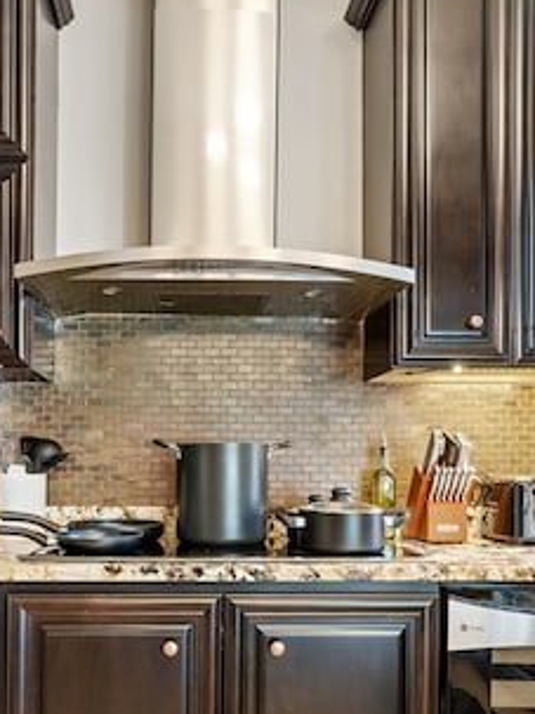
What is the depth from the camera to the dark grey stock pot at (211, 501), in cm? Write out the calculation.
Edges: (153, 445), (287, 445)
Real size across the line of sight ~ 33.8 cm
Size in pixels = 287 - 153 = 134 px
Focal length ~ 780 px
Distance = focal length * real size / size in pixels = 780 * 33.8 / 134 = 196.7 cm
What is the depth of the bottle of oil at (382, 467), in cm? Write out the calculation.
Edges: (382, 434), (382, 508)
Real size across the line of sight ~ 21.6 cm
Size in pixels = 508 - 434 = 74 px
Distance = focal length * real size / size in pixels = 780 * 21.6 / 74 = 227.7 cm
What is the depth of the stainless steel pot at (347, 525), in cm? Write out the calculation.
Edges: (276, 516), (404, 516)
Real size across the line of sight ~ 30.3 cm
Size in pixels = 404 - 276 = 128 px
Distance = focal length * real size / size in pixels = 780 * 30.3 / 128 = 184.6 cm
